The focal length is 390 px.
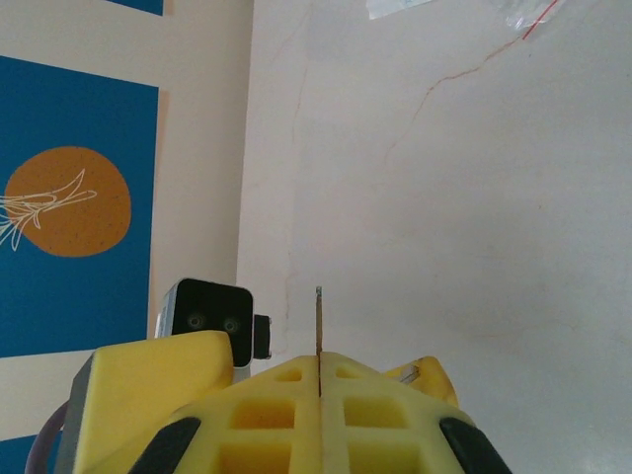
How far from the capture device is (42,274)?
21.80 inches

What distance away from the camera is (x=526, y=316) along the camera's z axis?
20.2 cm

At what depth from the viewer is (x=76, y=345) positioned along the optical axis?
583mm

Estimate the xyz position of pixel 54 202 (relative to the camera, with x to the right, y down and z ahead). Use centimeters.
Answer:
(-37.2, -4.9, 55.2)

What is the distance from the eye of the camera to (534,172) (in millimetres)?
201

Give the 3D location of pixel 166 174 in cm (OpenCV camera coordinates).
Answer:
(-23.6, -10.0, 61.8)

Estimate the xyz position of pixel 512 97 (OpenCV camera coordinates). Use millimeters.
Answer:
(110, -78, 214)

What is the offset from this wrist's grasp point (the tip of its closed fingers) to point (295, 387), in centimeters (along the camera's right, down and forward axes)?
(-0.5, -0.5, -1.9)

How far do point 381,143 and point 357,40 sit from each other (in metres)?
0.11

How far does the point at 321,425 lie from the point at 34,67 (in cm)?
65.5

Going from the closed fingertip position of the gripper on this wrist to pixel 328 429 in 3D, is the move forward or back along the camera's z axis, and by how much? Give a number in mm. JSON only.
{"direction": "back", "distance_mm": 33}

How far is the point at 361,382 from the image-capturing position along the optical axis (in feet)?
0.25

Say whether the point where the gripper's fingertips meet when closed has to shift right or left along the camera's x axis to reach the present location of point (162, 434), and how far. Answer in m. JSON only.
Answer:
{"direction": "left", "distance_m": 0.025}

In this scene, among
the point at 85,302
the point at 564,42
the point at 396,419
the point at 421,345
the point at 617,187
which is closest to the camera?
the point at 396,419

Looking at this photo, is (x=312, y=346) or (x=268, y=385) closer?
(x=268, y=385)

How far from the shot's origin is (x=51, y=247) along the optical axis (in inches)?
21.88

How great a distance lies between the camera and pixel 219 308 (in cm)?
19.5

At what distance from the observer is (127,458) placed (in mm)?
78

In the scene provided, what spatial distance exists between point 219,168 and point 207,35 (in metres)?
0.21

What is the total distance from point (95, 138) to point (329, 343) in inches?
18.13

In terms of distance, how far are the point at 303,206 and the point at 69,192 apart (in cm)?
36.7

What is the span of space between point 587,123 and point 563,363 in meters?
0.11

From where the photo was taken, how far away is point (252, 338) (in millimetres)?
199

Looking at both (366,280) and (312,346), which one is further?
(312,346)

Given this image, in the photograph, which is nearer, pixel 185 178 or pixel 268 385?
pixel 268 385

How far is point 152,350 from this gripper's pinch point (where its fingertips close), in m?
0.04

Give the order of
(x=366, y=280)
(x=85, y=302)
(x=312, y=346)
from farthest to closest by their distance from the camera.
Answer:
(x=85, y=302), (x=312, y=346), (x=366, y=280)
